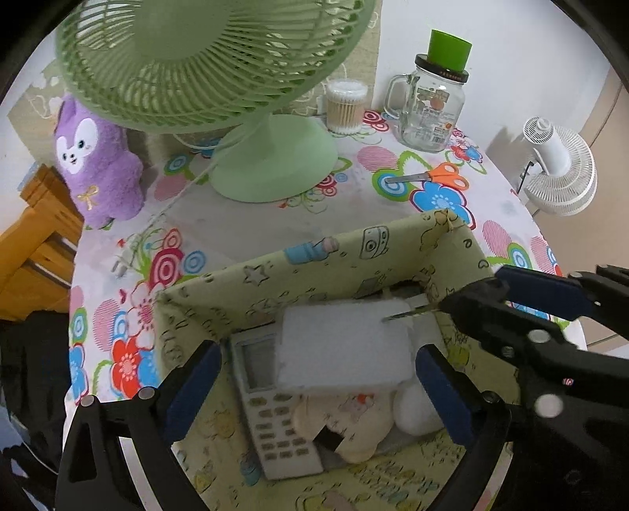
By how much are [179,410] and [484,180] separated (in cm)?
41.4

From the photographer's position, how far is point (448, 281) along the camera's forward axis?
0.496 feet

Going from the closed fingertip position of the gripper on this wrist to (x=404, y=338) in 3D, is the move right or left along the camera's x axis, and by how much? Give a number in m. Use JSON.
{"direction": "right", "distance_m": 0.051}

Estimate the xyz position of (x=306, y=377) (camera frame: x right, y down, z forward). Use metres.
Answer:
(-0.006, 0.057, 0.125)

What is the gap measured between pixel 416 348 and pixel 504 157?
2.717 feet

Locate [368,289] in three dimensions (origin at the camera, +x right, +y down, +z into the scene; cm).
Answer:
(3.8, 1.1, 17.6)

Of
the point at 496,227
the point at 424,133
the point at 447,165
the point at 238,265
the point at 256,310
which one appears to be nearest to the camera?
the point at 238,265

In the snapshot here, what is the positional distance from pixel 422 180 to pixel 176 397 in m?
0.319

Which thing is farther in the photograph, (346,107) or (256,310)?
(346,107)

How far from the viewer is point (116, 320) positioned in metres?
0.202

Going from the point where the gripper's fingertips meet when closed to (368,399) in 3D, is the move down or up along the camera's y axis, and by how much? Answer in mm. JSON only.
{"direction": "down", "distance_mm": 54}

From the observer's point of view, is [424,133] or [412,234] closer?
[412,234]

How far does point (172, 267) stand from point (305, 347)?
0.182 m

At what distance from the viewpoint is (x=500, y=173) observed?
11.36 inches

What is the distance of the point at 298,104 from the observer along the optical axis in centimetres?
31.2

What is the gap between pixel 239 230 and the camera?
0.796ft

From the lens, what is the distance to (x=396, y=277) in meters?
0.175

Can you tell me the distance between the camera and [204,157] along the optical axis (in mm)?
298

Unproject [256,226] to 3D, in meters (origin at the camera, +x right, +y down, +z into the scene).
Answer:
(-0.063, -0.051, 0.244)

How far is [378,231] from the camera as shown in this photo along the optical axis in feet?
0.408

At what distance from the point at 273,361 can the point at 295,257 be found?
86 mm

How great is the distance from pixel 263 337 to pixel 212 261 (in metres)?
0.107

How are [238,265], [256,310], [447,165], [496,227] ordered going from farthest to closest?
[447,165]
[496,227]
[256,310]
[238,265]

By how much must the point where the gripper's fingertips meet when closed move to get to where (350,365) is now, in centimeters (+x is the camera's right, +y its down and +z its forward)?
(1.9, 1.6, -0.4)

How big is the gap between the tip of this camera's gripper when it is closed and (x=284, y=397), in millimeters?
60

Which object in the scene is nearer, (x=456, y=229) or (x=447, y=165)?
(x=456, y=229)

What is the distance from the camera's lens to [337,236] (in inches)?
4.89
